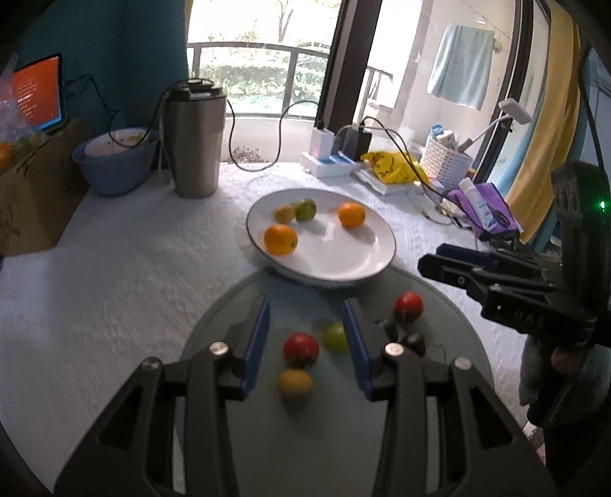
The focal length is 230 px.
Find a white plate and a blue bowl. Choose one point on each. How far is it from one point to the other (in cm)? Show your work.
White plate: at (332, 256), depth ≈ 27.0 cm
Blue bowl: at (117, 173), depth ≈ 25.2 cm
Gap in the image plane ≈ 33.0 cm
Depth gap = 27.0 - 25.2 = 1.8 cm
Straight-line distance = √(gap in the image plane² + depth gap²) = √(33.0² + 1.8²) = 33.0 cm
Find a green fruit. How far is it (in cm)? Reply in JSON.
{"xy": [334, 338], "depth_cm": 17.6}
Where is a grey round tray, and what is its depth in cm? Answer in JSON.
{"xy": [336, 430], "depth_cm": 13.5}
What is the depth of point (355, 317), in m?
0.100
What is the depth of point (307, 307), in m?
0.218
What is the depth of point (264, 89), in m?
1.594
